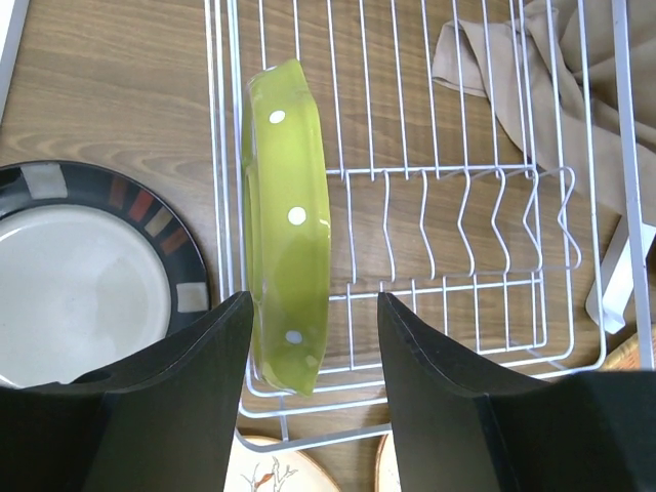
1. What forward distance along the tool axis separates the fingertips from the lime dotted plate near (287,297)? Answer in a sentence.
Counting only the direction the gripper points, the lime dotted plate near (287,297) is ahead of the jaw tips by 0.8 cm.
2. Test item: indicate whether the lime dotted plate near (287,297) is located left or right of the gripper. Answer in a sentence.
Measured against the claw, the lime dotted plate near (287,297) lies left.
